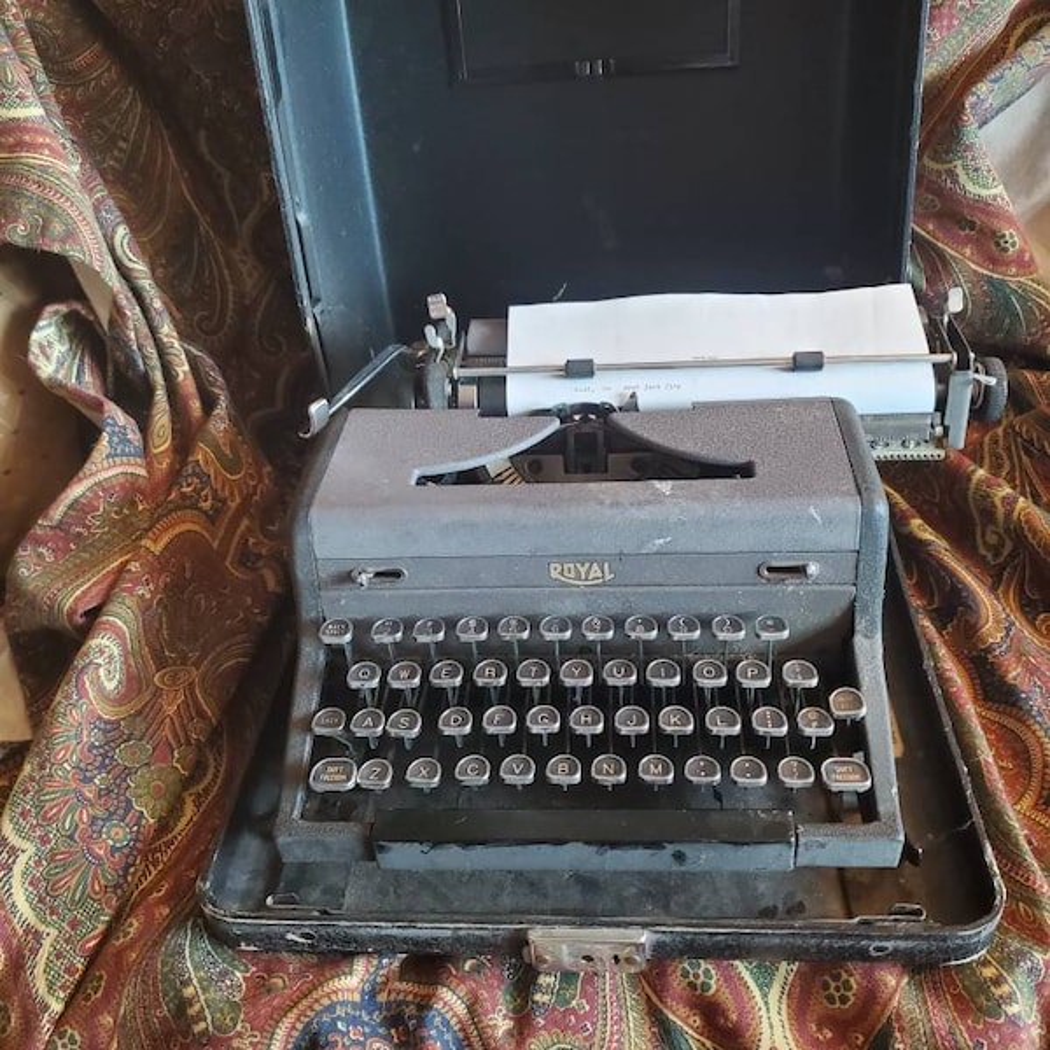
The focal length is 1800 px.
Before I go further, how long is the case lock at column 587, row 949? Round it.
5 cm
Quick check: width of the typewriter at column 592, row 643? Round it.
26 cm
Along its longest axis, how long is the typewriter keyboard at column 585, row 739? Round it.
25 cm
